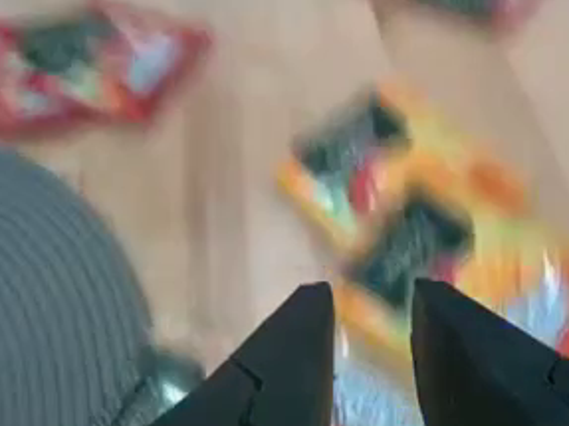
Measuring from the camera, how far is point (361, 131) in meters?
0.25

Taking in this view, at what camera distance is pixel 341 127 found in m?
0.26

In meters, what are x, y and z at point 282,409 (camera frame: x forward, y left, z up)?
(0.065, 0.000, -0.019)

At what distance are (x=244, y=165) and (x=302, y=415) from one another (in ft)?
0.66

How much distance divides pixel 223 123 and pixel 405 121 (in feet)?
0.26

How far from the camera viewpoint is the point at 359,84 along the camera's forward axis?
0.888 feet

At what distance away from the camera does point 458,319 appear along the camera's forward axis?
0.09 metres

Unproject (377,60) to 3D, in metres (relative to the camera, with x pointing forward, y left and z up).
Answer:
(0.276, -0.041, 0.067)

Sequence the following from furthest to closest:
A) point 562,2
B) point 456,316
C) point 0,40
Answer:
1. point 0,40
2. point 562,2
3. point 456,316

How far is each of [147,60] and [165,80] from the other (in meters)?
0.02

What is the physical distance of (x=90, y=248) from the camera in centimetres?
25.6

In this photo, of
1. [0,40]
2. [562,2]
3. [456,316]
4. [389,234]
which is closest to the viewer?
[456,316]

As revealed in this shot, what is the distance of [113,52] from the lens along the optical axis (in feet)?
1.05

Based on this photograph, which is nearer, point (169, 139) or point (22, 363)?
point (22, 363)

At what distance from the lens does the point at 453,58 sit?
0.27m

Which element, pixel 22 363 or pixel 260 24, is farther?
pixel 260 24

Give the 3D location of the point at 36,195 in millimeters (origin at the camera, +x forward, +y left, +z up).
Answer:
(279, 106, 8)

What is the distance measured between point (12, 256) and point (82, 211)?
0.106ft

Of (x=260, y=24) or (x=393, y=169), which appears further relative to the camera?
(x=260, y=24)

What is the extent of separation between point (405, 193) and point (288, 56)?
0.315 feet

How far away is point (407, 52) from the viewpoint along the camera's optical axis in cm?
27.4

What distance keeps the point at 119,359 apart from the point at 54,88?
152 millimetres

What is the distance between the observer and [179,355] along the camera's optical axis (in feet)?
0.72
